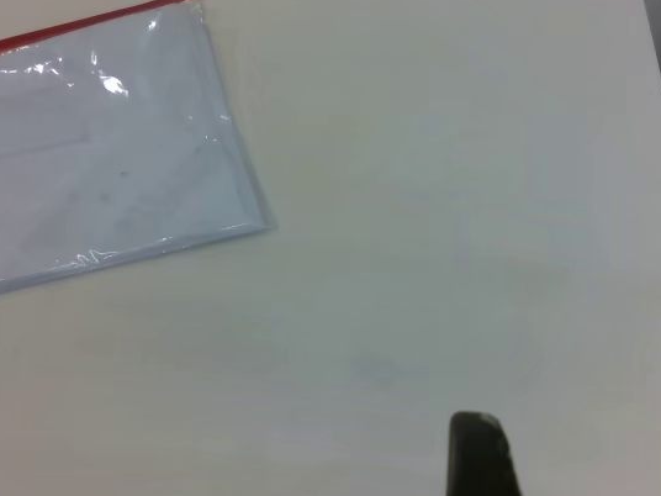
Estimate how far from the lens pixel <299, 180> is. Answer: Close to 0.579 m.
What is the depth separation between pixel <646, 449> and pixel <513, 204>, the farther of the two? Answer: By about 0.097 m.
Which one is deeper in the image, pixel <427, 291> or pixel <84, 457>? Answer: That would be pixel <427, 291>.
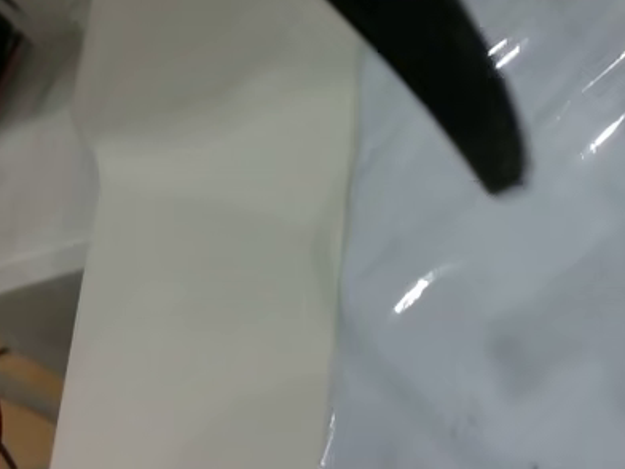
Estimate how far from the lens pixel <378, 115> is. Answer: Close to 0.350 m.
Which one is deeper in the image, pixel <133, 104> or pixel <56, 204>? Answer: That would be pixel <56, 204>.
